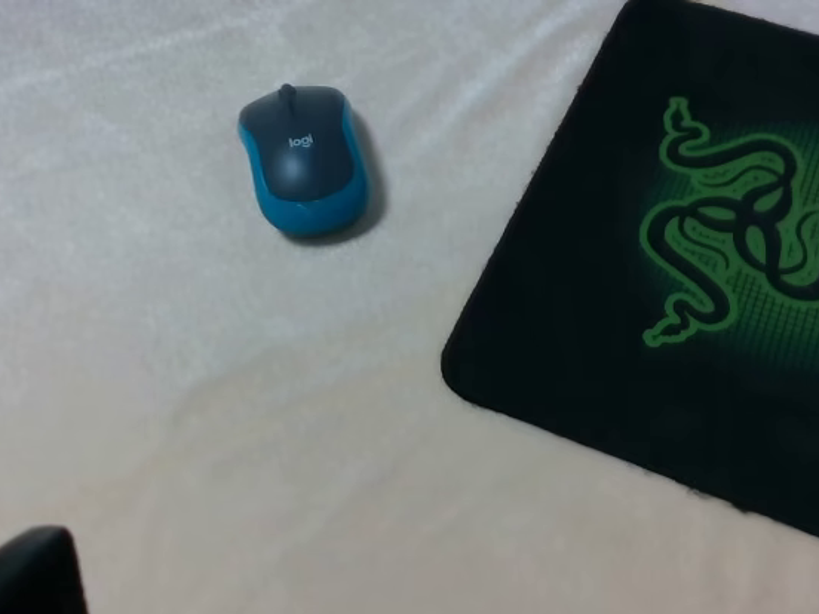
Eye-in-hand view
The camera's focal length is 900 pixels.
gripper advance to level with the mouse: 325 mm
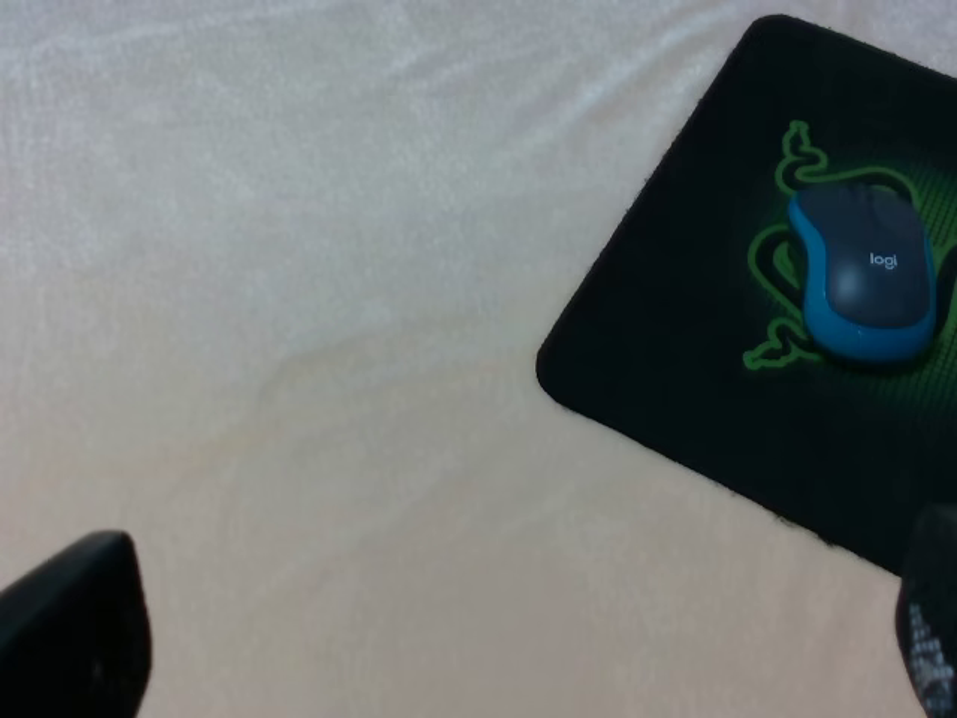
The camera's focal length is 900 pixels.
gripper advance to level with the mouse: 260 mm
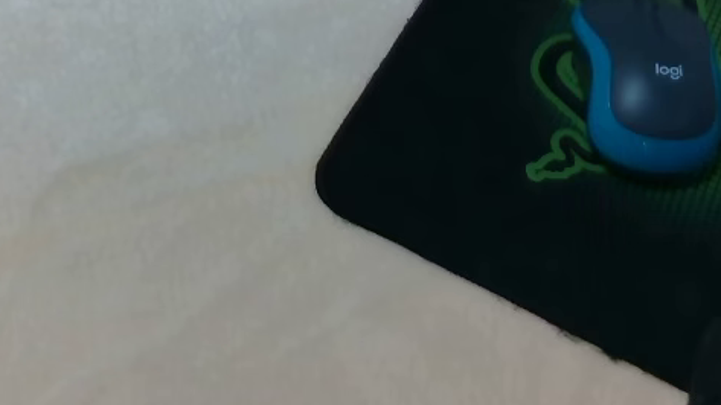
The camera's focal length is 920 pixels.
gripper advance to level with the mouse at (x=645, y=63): 261 mm
